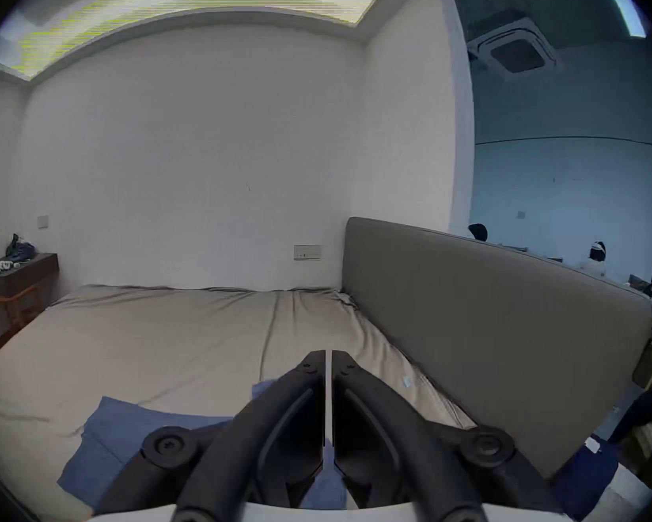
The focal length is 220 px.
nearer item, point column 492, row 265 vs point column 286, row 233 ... point column 492, row 265
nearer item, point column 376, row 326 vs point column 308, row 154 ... point column 376, row 326
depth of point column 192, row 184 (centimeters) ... 113.5
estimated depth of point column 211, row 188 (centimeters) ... 117.9
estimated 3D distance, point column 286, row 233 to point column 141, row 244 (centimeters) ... 95.6
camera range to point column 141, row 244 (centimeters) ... 110.8
